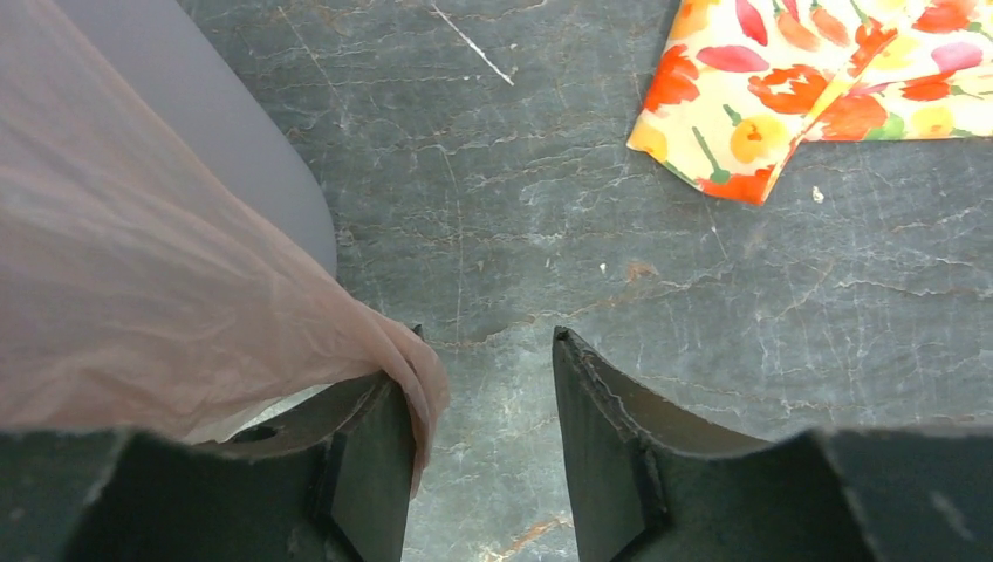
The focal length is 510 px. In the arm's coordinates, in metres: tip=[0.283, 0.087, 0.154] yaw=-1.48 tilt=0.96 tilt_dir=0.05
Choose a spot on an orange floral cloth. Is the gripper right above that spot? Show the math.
Orange floral cloth: at (783, 73)
Where the gripper would land: (476, 328)
Error right in the image ≈ 0.160 m
Error up in the image ≈ 0.136 m
Image right, in the arm's axes = (cos(yaw), sin(yaw)) = (cos(-1.48), sin(-1.48)) = (0.091, -0.996)
Image up, in the arm's axes = (-sin(yaw), cos(yaw)) = (0.996, 0.091)
Move = error right * image right + error up * image up = 0.160 * (0.091, -0.996) + 0.136 * (0.996, 0.091) = (0.150, -0.147) m
Goal = tip + move = (0.283, 0.087) + (0.150, -0.147) = (0.433, -0.060) m
Length of the move = sqrt(0.150^2 + (-0.147)^2) = 0.210 m
Lined up (within 0.02 m)? 0.210 >= 0.02, so no
